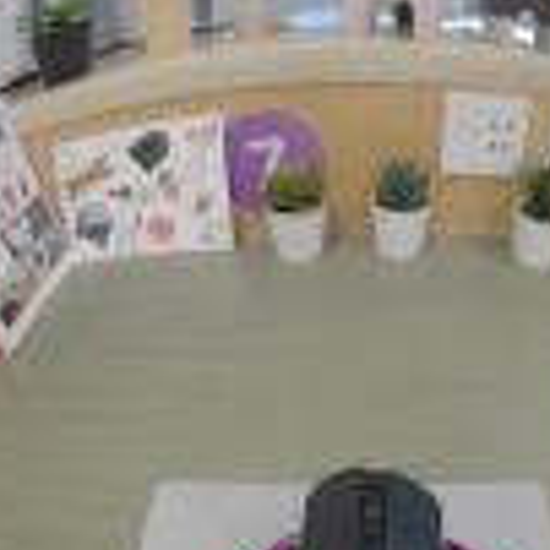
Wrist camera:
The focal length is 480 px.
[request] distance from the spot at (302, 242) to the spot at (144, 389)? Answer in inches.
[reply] 8.1 in
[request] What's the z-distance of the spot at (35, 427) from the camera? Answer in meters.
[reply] 0.350 m
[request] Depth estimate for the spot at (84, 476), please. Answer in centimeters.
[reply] 30.5 cm
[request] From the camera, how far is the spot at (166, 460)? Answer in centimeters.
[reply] 30.9 cm
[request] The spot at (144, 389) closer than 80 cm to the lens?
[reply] yes
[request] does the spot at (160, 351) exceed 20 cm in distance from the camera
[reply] yes
